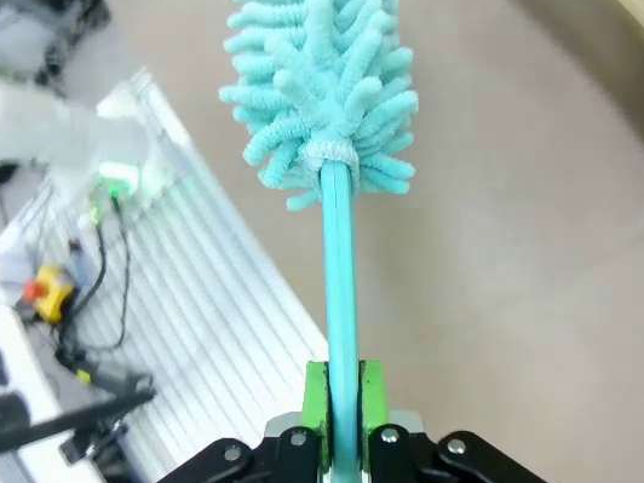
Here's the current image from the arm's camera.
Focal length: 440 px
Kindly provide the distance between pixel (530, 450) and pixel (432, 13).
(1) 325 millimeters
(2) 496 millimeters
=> 2
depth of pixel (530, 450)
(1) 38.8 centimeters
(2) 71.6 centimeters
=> 1
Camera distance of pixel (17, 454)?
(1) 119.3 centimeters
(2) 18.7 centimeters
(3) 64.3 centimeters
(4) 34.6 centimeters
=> 3
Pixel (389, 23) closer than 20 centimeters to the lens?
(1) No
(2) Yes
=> 2
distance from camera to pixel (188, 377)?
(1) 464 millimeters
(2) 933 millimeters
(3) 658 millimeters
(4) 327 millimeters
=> 3
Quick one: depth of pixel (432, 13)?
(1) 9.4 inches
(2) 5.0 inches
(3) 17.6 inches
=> 3
